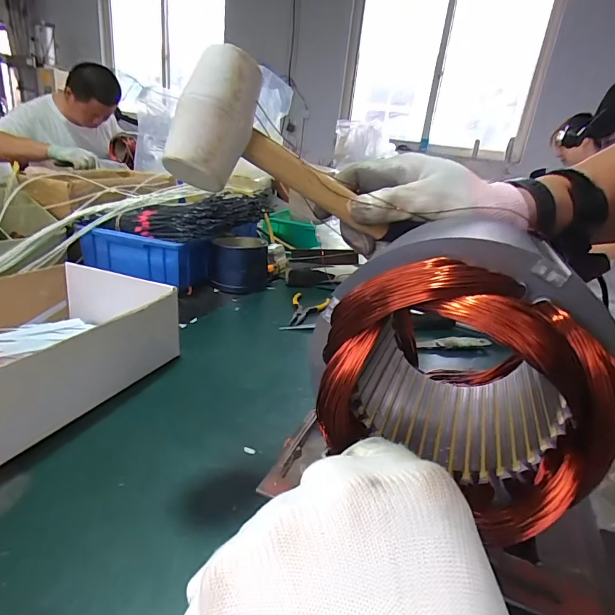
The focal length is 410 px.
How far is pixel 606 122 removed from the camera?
1047mm

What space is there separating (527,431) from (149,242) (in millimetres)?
567

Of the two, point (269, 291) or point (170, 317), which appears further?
point (269, 291)

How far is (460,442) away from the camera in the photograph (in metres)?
0.241

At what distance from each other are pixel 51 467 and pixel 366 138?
7.558 feet

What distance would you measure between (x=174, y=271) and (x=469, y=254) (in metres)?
0.525

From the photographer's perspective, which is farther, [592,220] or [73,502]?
[592,220]

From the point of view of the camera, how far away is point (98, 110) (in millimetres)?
1729

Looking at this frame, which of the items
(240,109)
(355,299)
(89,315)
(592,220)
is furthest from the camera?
(89,315)

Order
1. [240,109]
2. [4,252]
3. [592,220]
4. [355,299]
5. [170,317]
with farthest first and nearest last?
[4,252] → [170,317] → [592,220] → [240,109] → [355,299]

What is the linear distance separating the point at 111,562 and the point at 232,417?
0.487 ft

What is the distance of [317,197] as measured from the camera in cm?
29.3

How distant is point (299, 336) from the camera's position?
55.4cm

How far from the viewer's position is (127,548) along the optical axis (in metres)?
0.248

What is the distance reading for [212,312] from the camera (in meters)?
0.600

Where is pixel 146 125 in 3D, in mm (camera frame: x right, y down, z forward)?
(-513, -582, 1308)

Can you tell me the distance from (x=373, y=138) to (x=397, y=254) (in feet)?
7.660

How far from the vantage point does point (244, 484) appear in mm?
301

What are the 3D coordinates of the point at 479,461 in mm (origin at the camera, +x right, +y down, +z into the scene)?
(95, 85, 227)

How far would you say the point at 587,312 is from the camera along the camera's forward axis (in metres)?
0.181

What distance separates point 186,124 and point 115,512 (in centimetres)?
25.0

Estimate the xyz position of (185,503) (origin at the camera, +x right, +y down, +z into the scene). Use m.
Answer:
(-0.084, 0.136, 0.283)

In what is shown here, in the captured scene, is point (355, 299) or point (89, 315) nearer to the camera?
point (355, 299)
